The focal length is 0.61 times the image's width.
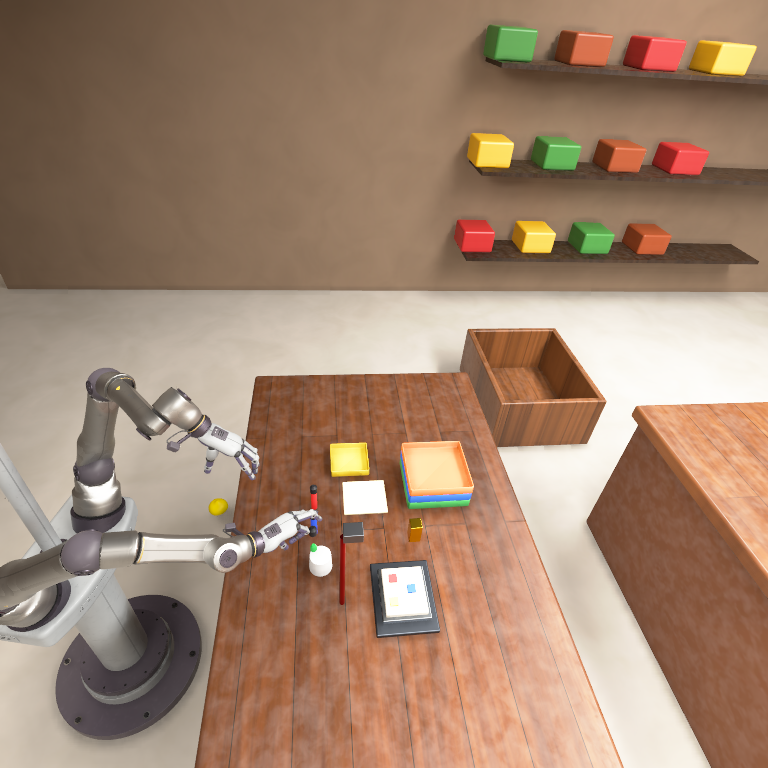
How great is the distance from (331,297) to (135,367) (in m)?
1.795

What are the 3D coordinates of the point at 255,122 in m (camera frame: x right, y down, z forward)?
(-0.978, -1.990, 3.670)

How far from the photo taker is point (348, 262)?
4.468m

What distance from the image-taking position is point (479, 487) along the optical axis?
1768 mm

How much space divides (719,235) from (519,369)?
9.099ft

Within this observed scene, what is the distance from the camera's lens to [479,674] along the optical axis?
1275mm

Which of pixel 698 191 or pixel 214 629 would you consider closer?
pixel 214 629

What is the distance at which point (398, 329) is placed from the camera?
4.161 meters

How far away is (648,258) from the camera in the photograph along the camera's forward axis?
14.335ft

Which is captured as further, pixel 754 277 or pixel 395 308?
pixel 754 277

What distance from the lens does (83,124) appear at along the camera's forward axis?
355.7 cm

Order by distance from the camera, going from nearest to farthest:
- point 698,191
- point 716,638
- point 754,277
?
point 716,638 → point 698,191 → point 754,277

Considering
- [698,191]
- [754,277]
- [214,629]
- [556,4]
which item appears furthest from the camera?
[754,277]

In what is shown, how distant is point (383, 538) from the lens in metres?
1.577

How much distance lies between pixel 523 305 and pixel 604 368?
1.066 m

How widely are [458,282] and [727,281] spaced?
9.514 feet

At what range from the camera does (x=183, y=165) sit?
149.71 inches

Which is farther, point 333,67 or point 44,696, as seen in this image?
point 333,67

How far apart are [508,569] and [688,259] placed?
4129mm

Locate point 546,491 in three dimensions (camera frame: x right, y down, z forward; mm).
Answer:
(966, 639, 2866)

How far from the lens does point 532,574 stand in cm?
151.0

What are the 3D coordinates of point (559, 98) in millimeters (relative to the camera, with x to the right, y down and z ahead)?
(1381, -2247, 3795)

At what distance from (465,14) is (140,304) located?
3406 millimetres
